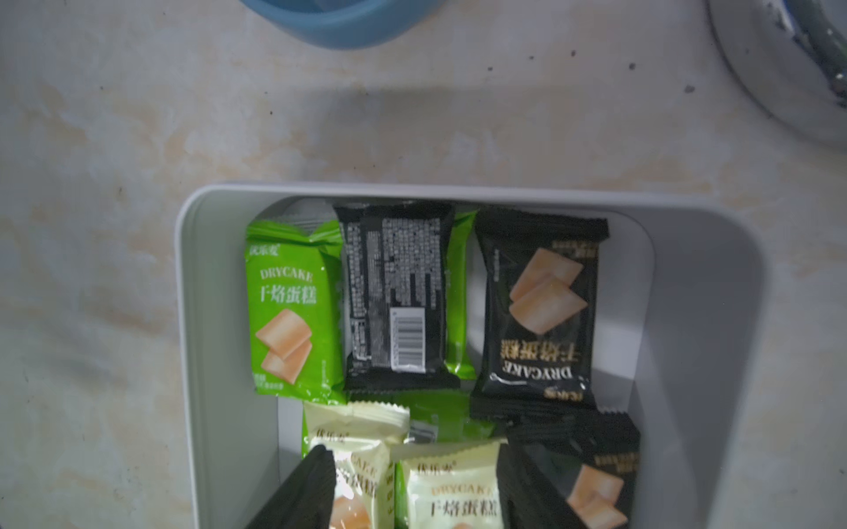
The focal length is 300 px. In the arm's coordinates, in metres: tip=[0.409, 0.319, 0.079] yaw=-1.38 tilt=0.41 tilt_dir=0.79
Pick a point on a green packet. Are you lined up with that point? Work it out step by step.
Green packet: pixel (294, 303)
Spot straight below the gripper: (438, 390)
Offset right in the image ≈ -0.066 m
Offset up in the image ≈ 0.033 m
Image right, in the arm's axes = (cos(yaw), sin(yaw)) = (cos(-1.38), sin(-1.38)) = (0.190, -0.982)
Image up, in the arm's axes = (-sin(yaw), cos(yaw)) = (0.982, 0.190)
Move = offset right × image right + offset up × image up = -0.066 × (0.190, -0.982) + 0.033 × (0.982, 0.190) = (0.020, 0.071) m
Goal = tip + move = (0.409, 0.319) + (0.020, 0.071) = (0.429, 0.390) m
Distance to move = √(0.020² + 0.071²) = 0.074 m
Lined up (within 0.02 m)? 0.074 ≥ 0.02, so no
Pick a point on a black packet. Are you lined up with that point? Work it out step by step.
Black packet: pixel (537, 311)
Spot straight below the gripper: (438, 390)
Offset right in the image ≈ 0.039 m
Offset up in the image ≈ 0.032 m
Image right, in the arm's axes = (cos(yaw), sin(yaw)) = (cos(-1.38), sin(-1.38)) = (0.190, -0.982)
Image up, in the arm's axes = (-sin(yaw), cos(yaw)) = (0.982, 0.190)
Move = offset right × image right + offset up × image up = 0.039 × (0.190, -0.982) + 0.032 × (0.982, 0.190) = (0.039, -0.032) m
Goal = tip + move = (0.409, 0.319) + (0.039, -0.032) = (0.448, 0.287) m
Distance to move = √(0.039² + (-0.032)²) = 0.050 m
Lined up (within 0.02 m)? 0.050 ≥ 0.02, so no
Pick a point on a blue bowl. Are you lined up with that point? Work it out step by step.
Blue bowl: pixel (338, 23)
Spot straight below the gripper: (438, 390)
Offset right in the image ≈ -0.035 m
Offset up in the image ≈ 0.129 m
Image right, in the arm's axes = (cos(yaw), sin(yaw)) = (cos(-1.38), sin(-1.38)) = (0.190, -0.982)
Image up, in the arm's axes = (-sin(yaw), cos(yaw)) = (0.982, 0.190)
Move = offset right × image right + offset up × image up = -0.035 × (0.190, -0.982) + 0.129 × (0.982, 0.190) = (0.120, 0.059) m
Goal = tip + move = (0.409, 0.319) + (0.120, 0.059) = (0.529, 0.378) m
Distance to move = √(0.120² + 0.059²) = 0.134 m
Lined up (within 0.02 m)? 0.134 ≥ 0.02, so no
